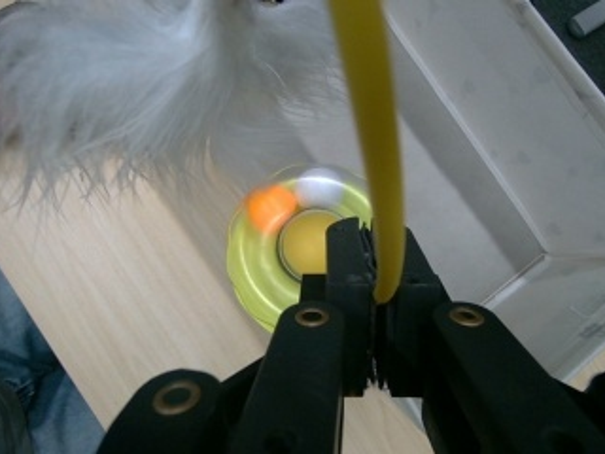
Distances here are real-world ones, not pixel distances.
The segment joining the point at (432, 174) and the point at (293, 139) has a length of 6.8 inches.
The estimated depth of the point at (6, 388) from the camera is 18.1 inches.
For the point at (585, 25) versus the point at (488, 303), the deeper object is the point at (585, 25).
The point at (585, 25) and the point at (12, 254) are 61.1 inches apart.
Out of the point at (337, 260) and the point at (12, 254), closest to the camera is the point at (337, 260).
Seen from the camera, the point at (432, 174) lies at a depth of 19.5 inches.
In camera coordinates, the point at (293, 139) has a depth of 19.4 inches.
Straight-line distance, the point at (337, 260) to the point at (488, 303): 17.6 inches.
